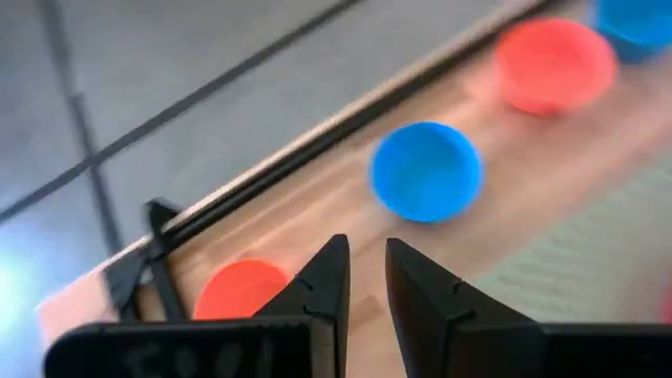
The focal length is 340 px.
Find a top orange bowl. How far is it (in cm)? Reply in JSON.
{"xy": [553, 57], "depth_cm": 43.2}
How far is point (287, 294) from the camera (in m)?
0.07
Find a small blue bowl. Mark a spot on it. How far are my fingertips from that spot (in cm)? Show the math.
Where the fingertips would meet: pixel (370, 251), depth: about 11.0 cm
Small blue bowl: pixel (425, 164), depth: about 42.1 cm
Forward = object depth - fingertip depth = 42.1 - 11.0 = 31.1 cm
Right of the fingertips: about 9.7 cm
Down from the fingertips: about -5.4 cm
Total distance = sqrt(forward^2 + right^2 + down^2) = sqrt(31.1^2 + 9.7^2 + (-5.4)^2) = 33.0 cm
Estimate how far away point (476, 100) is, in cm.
44.4
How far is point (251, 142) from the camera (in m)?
1.53
